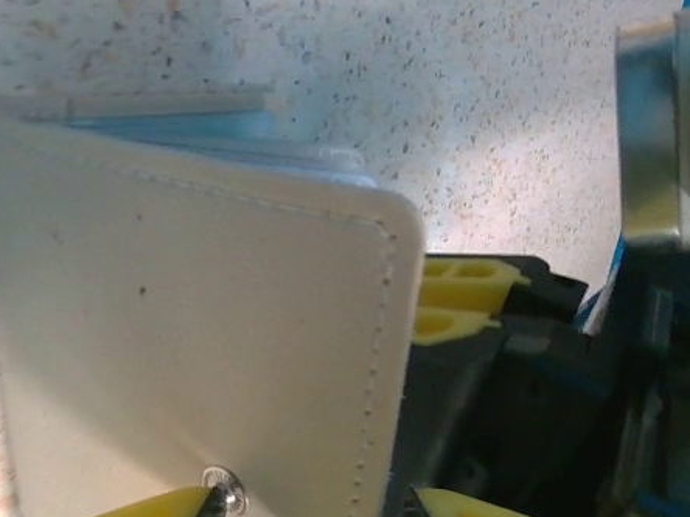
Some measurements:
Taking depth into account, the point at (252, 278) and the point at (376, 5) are 13.0 cm apart.
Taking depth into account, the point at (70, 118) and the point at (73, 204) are 3.1 cm apart.
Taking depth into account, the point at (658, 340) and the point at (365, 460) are 8.1 cm apart.
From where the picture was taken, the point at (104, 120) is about 12.3 cm away.
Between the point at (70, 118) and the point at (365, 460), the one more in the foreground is the point at (365, 460).
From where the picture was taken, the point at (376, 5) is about 18.3 cm away.
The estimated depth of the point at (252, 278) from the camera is 8.0 cm.
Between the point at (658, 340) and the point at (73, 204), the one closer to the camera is the point at (73, 204).
